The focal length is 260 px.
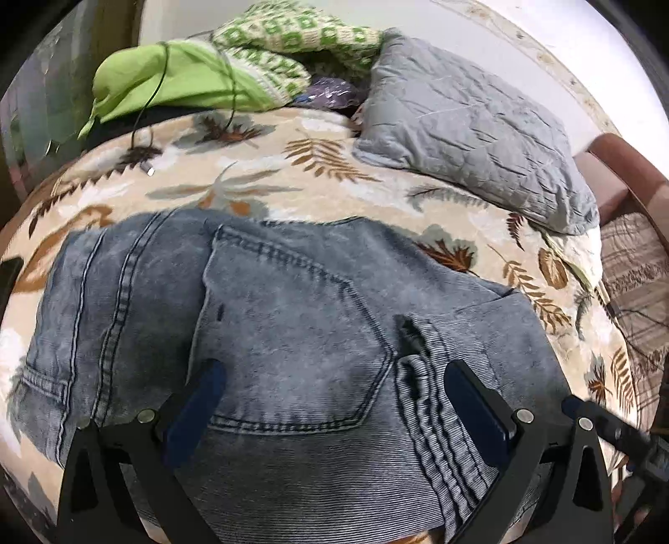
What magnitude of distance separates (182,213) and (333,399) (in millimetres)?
149

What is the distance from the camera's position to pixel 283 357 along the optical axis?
5.23 inches

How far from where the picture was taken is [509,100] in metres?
0.368

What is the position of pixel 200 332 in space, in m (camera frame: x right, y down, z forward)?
(-0.064, 0.021, 0.111)

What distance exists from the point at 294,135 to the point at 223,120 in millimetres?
129

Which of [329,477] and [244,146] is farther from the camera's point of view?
[244,146]

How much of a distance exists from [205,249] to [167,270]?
26 millimetres

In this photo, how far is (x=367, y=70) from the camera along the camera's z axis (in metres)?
0.457

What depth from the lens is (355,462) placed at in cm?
11.0

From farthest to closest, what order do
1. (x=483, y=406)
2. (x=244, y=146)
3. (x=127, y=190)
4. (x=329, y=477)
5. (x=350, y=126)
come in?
1. (x=350, y=126)
2. (x=244, y=146)
3. (x=127, y=190)
4. (x=329, y=477)
5. (x=483, y=406)

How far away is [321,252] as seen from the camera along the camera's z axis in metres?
0.176

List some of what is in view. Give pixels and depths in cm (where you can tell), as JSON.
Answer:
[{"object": "thin cable", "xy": [139, 116]}, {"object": "green-patterned knit blanket", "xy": [289, 37]}, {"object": "grey quilted pillow", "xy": [472, 134], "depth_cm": 35.2}, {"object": "leaf-patterned bedspread", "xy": [250, 184], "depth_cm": 26.8}, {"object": "brown chair", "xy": [627, 176]}]

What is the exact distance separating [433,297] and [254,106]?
1.413 ft

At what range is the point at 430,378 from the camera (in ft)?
0.477

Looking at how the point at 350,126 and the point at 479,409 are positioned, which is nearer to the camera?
the point at 479,409

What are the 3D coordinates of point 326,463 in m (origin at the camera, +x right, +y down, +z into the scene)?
(-0.004, 0.087, 0.106)

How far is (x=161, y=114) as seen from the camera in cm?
26.9

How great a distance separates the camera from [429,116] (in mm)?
349
